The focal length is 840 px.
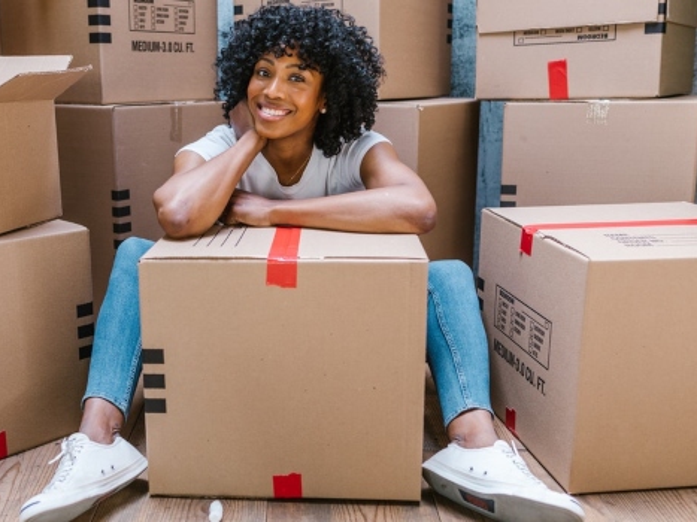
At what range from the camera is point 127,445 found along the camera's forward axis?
4.60 feet

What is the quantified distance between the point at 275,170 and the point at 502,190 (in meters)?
0.62

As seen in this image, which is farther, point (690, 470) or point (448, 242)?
point (448, 242)

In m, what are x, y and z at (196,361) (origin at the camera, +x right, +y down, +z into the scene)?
(-0.23, 0.15, 1.27)

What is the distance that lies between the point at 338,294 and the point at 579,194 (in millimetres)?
892

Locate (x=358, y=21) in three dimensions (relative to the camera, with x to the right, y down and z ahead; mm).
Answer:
(23, -564, 1981)

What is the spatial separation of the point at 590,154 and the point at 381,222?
2.38 feet

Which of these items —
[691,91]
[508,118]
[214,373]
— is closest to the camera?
[214,373]

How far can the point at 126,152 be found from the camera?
1.93 metres

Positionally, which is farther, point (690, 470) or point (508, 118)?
point (508, 118)

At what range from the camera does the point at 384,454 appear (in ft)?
4.36

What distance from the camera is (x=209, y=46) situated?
217 centimetres

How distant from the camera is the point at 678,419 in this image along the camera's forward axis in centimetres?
138

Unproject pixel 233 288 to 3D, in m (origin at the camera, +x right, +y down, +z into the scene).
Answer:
(-0.17, 0.04, 1.24)

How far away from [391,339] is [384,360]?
0.04 m

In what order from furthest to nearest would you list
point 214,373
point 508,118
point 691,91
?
1. point 691,91
2. point 508,118
3. point 214,373

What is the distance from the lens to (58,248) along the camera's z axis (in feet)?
4.87

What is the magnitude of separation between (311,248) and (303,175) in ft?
1.26

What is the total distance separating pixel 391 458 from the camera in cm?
133

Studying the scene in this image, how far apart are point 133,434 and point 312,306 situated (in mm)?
562

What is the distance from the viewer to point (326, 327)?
1257 millimetres

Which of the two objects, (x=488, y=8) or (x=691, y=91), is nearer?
(x=488, y=8)

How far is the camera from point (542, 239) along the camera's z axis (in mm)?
1436
